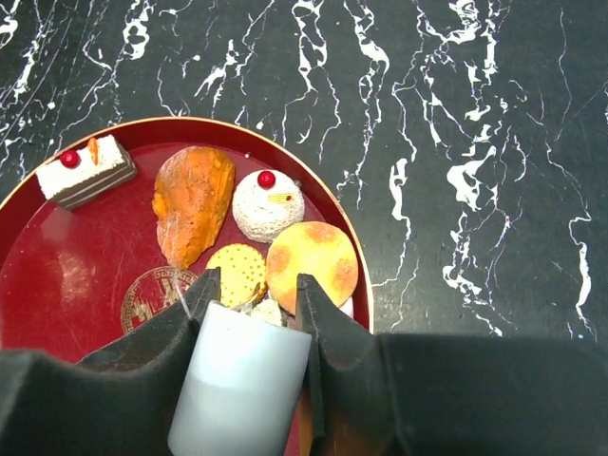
- Which one, the small cake at (94, 168) or the red sweet at (267, 176), is not the rightmost of the two?
[A] the red sweet
[B] the small cake
- B
- If the small cake at (94, 168) tows the red sweet at (267, 176) behind it, which way is the pair heading in the image, right or left?
[A] right
[B] left
- B
- In a re-render with exponential distance fog, which would show weaker contrast, the red sweet at (267, 176) or the white cylinder at (237, 404)?
[A] the white cylinder
[B] the red sweet
- B
